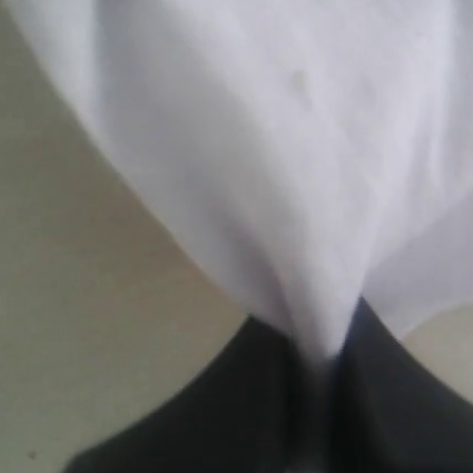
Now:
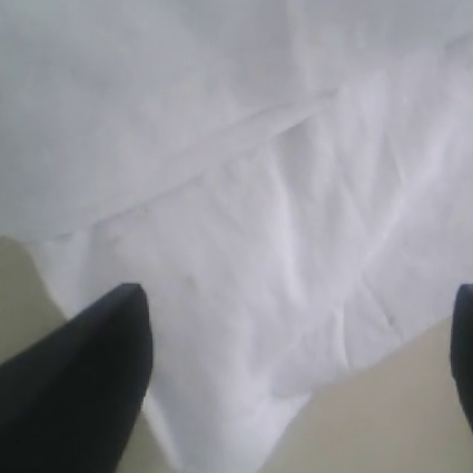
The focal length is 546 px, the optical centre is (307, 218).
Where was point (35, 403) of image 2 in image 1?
on the gripper
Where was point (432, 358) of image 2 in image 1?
out of view
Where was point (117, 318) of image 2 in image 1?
on the gripper
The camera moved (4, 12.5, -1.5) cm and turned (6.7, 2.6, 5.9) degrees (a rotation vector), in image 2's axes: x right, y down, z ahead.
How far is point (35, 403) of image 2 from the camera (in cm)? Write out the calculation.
In image 1: it moves with the camera, so can't triangulate
Depth by eye ≈ 7.7 cm
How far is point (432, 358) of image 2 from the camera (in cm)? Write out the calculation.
In image 1: out of view, so can't triangulate
Depth by eye ≈ 25.3 cm
